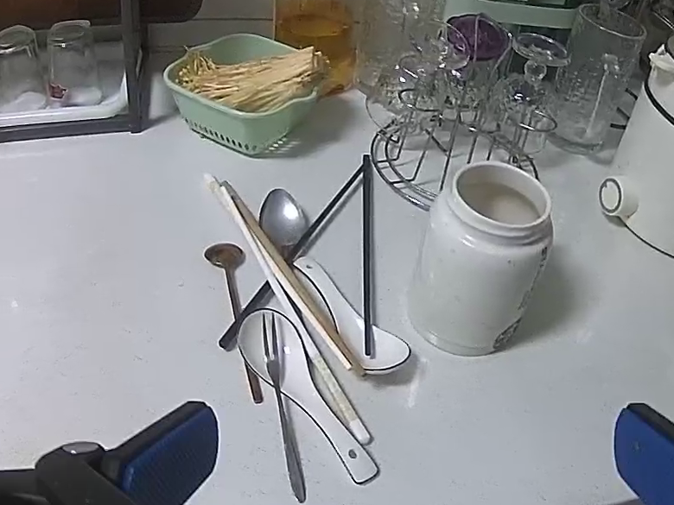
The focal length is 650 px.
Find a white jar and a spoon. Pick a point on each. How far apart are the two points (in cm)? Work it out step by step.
White jar: pixel (488, 237), depth ~ 41.0 cm
Spoon: pixel (229, 257), depth ~ 50.4 cm
Difference across the image ~ 19.5 cm
Depth difference = 50.4 - 41.0 = 9.4 cm
Distance = sqrt(difference across the image**2 + depth difference**2) = sqrt(19.5**2 + 9.4**2) = 21.6 cm
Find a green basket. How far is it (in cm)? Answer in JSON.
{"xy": [248, 132], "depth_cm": 56.6}
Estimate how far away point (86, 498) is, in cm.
7.8
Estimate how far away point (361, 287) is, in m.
0.510
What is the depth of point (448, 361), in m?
0.473
